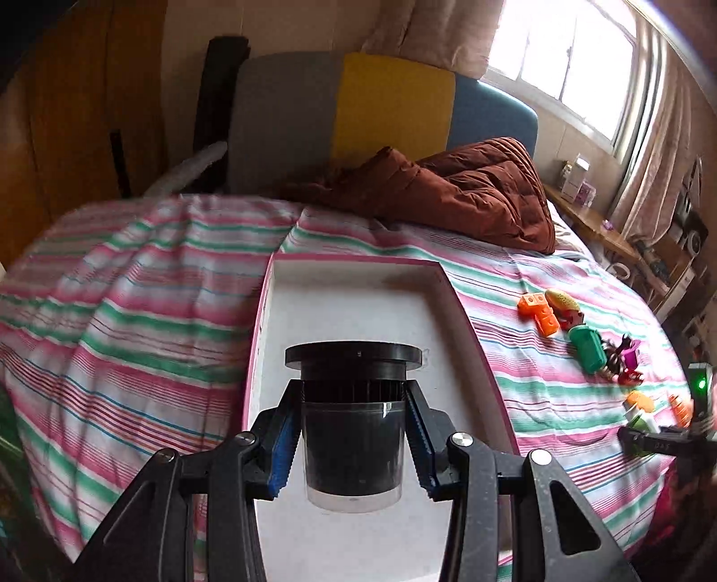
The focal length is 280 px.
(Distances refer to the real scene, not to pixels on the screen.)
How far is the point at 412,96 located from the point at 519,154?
41.9cm

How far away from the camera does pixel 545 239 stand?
1.474 ft

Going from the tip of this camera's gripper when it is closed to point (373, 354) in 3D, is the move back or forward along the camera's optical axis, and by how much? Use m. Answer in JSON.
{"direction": "back", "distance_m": 0.037}

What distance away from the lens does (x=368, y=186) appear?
36.4cm

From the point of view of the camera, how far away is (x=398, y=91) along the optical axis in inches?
26.52

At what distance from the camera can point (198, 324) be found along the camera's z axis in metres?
0.24

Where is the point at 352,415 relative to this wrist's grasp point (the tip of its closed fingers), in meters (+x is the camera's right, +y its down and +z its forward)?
(0.000, 0.000, -0.041)

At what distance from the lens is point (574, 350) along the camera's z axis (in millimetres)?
295

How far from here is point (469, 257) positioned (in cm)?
38.7

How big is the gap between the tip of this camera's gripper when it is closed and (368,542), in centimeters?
11.8

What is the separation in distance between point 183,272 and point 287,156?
0.72 metres

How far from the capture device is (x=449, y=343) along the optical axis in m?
0.26

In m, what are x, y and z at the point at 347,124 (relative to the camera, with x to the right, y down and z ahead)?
(-0.015, -0.612, 0.745)

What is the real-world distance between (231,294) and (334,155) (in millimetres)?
741

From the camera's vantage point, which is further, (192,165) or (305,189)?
(192,165)

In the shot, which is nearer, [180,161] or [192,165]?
[192,165]

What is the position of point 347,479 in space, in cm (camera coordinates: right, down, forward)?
(-0.2, 6.0, 8.6)

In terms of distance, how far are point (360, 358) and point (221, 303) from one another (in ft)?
0.71

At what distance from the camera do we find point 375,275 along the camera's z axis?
0.981ft

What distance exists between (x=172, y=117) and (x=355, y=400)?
150.4 cm

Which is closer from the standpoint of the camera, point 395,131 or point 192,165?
point 192,165

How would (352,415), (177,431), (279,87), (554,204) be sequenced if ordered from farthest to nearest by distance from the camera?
(554,204) → (279,87) → (177,431) → (352,415)

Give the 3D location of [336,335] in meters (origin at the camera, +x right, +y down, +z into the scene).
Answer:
(-0.014, 0.021, 0.250)

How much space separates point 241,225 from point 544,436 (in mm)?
454

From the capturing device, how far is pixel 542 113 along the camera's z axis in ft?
2.75

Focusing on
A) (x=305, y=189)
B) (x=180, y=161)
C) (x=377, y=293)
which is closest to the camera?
(x=377, y=293)

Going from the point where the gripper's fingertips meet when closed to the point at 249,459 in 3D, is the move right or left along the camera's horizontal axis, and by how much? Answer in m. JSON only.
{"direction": "left", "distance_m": 0.031}
